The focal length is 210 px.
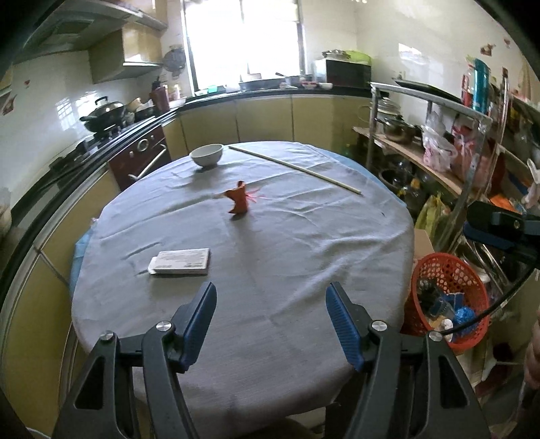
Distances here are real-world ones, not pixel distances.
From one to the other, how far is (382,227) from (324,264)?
0.514ft

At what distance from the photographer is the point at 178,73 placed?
1.421 metres

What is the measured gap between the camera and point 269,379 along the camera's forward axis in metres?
0.202

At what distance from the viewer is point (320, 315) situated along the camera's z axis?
26.2 cm

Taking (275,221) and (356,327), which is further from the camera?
(275,221)

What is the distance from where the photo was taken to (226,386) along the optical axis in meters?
0.196

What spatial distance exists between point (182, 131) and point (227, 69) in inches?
35.46

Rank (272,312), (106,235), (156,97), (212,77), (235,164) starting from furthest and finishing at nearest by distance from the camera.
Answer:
(212,77), (156,97), (235,164), (106,235), (272,312)

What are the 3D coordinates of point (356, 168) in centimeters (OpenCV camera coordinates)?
(26.6, -19.3, 57.1)

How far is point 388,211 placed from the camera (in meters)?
0.398

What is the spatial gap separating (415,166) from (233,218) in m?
1.064

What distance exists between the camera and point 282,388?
0.632 ft

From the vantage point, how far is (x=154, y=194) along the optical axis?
56.3 centimetres

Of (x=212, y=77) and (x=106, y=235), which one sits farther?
(x=212, y=77)

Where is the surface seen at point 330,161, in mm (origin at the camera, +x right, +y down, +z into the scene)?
(192, -221, 607)

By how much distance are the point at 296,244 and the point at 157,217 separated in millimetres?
347

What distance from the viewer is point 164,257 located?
0.339 meters

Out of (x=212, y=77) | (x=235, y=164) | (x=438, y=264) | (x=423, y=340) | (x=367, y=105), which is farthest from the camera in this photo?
(x=212, y=77)

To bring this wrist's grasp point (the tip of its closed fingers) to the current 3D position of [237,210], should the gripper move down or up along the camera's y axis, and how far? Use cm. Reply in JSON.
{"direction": "up", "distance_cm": 8.0}

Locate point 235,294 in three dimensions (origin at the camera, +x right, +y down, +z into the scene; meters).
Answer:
(-0.051, 0.093, 0.299)

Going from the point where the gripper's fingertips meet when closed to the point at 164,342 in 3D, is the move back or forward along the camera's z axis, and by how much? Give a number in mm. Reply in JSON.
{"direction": "back", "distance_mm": 63}

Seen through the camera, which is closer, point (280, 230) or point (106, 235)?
point (280, 230)

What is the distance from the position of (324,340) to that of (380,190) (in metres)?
0.372

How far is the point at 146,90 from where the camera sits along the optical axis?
1.431 m

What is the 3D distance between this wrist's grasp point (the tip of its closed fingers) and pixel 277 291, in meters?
0.175

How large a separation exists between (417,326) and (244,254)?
1.173ft

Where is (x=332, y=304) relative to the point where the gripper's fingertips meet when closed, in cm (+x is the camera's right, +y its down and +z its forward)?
(3.5, 0.5, -2.4)
